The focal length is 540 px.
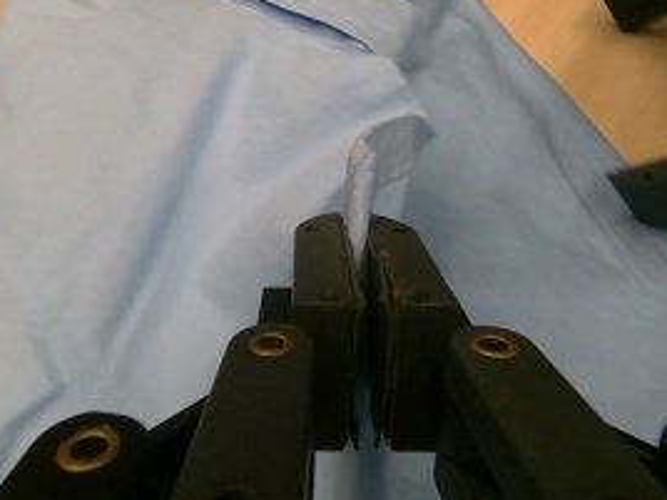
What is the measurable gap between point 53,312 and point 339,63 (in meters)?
0.135

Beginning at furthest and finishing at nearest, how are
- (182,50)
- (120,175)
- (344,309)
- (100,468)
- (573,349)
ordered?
(182,50)
(120,175)
(573,349)
(344,309)
(100,468)

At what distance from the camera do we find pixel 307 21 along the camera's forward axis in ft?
0.735

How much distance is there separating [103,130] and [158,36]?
0.054 metres

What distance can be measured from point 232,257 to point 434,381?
0.097 meters

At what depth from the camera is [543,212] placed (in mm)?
177

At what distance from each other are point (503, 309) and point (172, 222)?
4.16 inches

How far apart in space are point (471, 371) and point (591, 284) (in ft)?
0.366

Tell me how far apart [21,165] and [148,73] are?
6.0 cm

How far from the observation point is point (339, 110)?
19.6 centimetres

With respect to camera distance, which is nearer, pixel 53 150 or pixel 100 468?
pixel 100 468

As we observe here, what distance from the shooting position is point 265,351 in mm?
72

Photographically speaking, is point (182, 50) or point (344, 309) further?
point (182, 50)

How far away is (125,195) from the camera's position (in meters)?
0.178

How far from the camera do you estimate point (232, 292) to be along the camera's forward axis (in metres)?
0.159

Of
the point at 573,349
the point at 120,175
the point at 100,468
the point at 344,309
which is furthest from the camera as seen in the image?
the point at 120,175

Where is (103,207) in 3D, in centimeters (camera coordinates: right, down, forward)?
(-7.7, -1.4, 17.6)

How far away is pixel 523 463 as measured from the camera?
0.181 ft

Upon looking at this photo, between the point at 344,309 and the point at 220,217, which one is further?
the point at 220,217

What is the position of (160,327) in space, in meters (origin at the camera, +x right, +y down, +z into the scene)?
(-0.050, 0.022, 0.154)

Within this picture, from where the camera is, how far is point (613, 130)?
7.73 inches

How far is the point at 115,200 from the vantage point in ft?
0.582

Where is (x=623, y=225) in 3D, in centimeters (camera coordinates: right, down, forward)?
(9.1, -0.8, 17.5)
